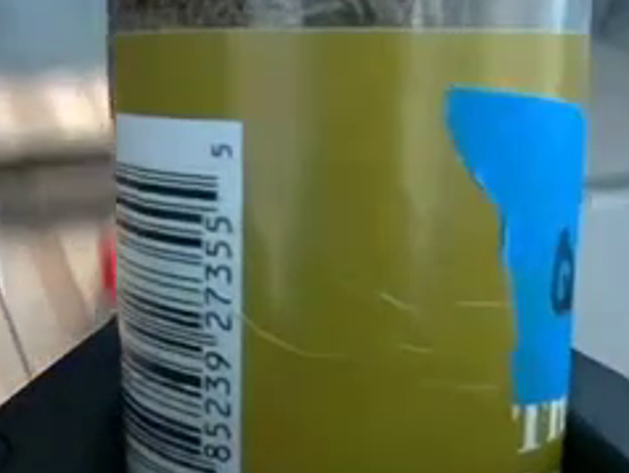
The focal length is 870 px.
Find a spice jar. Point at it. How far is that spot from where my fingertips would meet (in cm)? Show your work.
Where the fingertips would meet: at (322, 355), depth ≈ 10.9 cm
Spice jar: at (355, 165), depth ≈ 6.5 cm
Forward = object depth − fingertip depth = 6.5 − 10.9 = -4.4 cm
Right of the fingertips ≈ -0.2 cm
Down from the fingertips ≈ -2.2 cm
Distance = √(forward² + right² + down²) = √((-4.4)² + (-0.2)² + (-2.2)²) = 4.9 cm
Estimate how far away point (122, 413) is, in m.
0.081
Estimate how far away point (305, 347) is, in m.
0.067
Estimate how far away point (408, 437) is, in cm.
6.7
